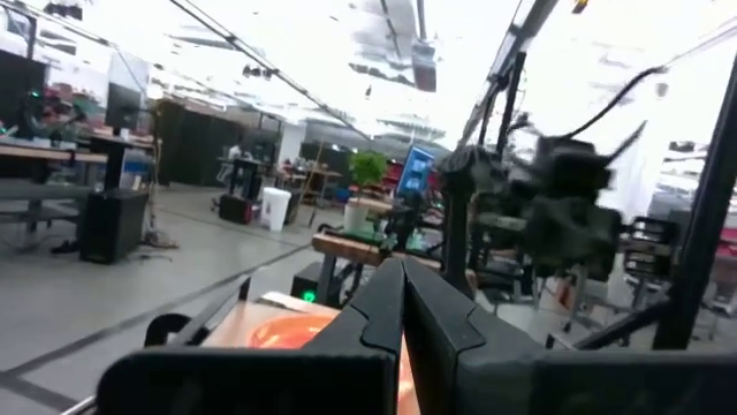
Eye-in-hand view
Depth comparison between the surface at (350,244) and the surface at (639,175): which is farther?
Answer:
surface at (639,175)
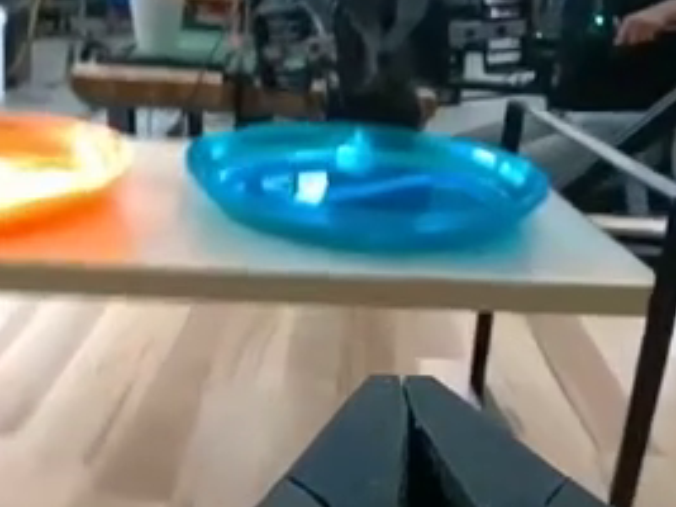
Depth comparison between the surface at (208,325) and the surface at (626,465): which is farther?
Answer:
surface at (208,325)
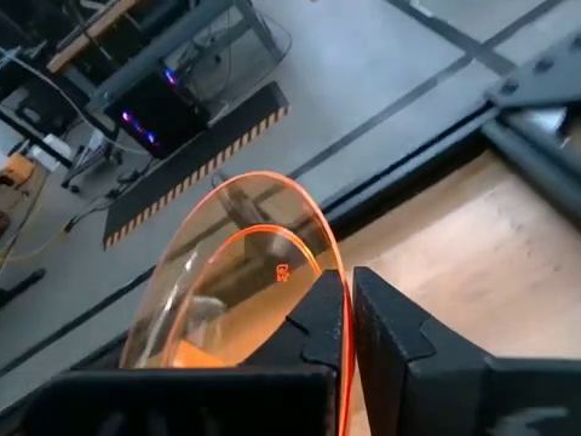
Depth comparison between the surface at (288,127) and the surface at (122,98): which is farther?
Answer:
surface at (122,98)
